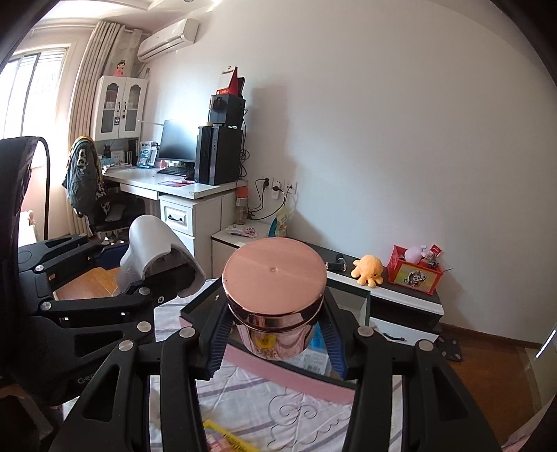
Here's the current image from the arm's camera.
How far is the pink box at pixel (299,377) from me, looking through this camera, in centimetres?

23.6

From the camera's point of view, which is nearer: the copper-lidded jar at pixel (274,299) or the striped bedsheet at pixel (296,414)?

copper-lidded jar

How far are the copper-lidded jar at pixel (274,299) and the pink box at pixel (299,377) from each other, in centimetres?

22.5

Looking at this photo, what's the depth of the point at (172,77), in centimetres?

148.9

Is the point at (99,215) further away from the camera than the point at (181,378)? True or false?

true

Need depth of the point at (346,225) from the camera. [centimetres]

135.4

